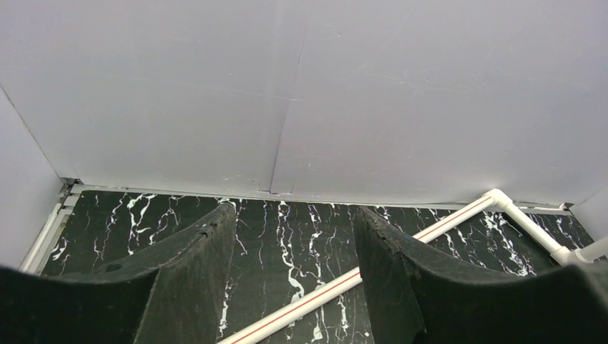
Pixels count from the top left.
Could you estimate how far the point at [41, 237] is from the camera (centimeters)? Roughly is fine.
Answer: approx. 51 centimeters
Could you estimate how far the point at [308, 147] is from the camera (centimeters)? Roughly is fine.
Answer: approx. 55 centimeters
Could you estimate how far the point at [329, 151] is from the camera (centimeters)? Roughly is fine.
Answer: approx. 56 centimeters
